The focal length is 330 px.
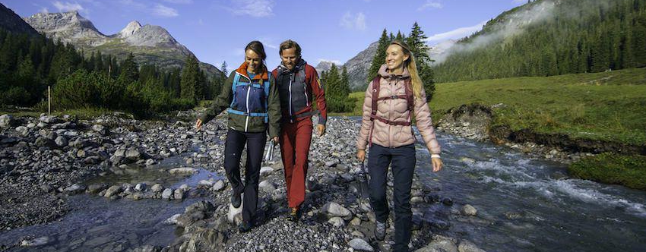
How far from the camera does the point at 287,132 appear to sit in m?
5.50

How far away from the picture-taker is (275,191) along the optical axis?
7.22m

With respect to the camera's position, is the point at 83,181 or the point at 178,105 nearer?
the point at 83,181

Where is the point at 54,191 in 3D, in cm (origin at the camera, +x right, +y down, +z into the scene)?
(-640, 156, 713)

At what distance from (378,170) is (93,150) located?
11665mm

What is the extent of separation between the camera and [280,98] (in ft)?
17.4

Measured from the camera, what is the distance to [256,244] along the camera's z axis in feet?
14.4

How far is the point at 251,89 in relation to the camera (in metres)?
4.93

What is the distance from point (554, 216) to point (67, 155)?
14.1 m

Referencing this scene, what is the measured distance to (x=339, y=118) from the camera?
4917cm

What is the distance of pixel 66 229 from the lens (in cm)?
508

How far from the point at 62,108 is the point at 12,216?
868 inches

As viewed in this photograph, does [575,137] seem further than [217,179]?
Yes

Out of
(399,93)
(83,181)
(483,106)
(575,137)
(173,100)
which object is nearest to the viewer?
(399,93)

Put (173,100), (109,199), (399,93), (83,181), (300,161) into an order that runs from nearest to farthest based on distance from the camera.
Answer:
(399,93) < (300,161) < (109,199) < (83,181) < (173,100)

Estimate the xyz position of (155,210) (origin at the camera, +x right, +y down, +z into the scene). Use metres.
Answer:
(-3.48, 1.74, 6.39)

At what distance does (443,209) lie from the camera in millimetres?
7498

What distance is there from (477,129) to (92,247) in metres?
26.6

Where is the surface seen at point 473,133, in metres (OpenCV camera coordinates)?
(11.05, 0.55, 25.89)

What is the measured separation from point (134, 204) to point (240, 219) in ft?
10.3

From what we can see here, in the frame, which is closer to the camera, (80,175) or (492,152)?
(80,175)

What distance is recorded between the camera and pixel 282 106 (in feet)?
17.6

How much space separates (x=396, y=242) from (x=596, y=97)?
131ft
